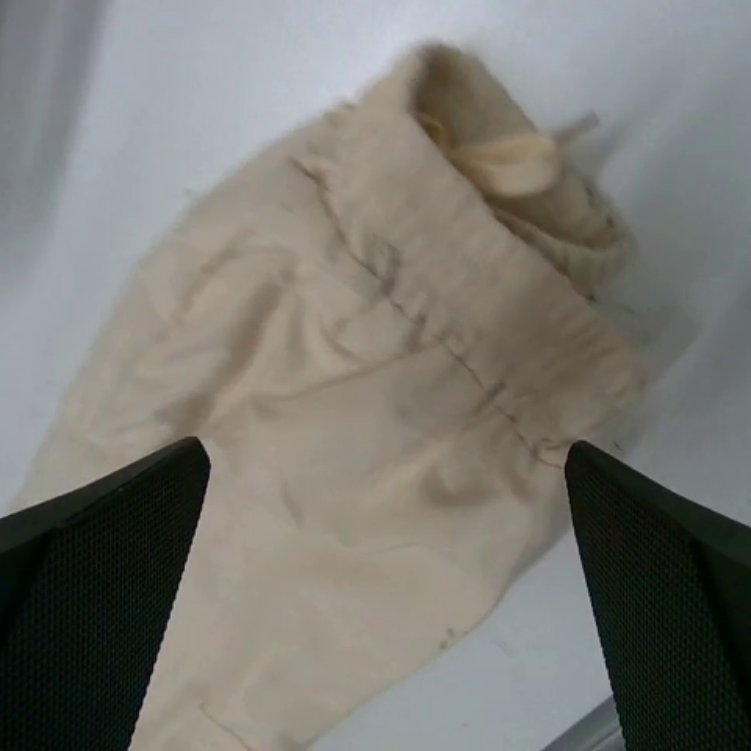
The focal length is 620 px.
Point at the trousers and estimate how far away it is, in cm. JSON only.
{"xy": [379, 344], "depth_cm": 23.9}
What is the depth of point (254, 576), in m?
0.308
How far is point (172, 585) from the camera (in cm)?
12.9
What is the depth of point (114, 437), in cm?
29.9
